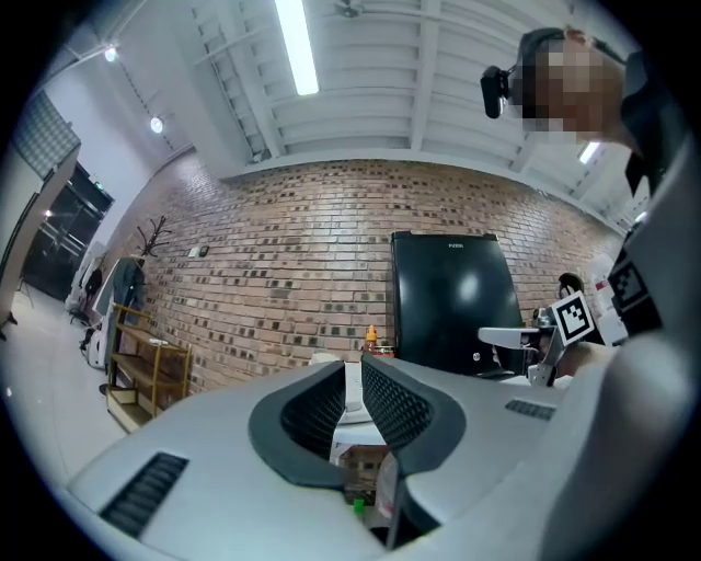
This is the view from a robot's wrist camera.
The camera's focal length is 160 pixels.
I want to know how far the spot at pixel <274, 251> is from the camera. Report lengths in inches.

It's 39.9 inches away.

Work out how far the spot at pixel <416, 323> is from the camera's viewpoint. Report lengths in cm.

Estimated at 42.0 centimeters.

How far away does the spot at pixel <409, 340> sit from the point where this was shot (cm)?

About 40.6 centimeters from the camera.

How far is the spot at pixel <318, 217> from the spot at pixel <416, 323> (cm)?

About 97.3 centimeters apart.

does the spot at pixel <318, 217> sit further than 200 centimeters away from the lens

No

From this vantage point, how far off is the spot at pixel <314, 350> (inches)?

Somewhere near 30.2 inches.

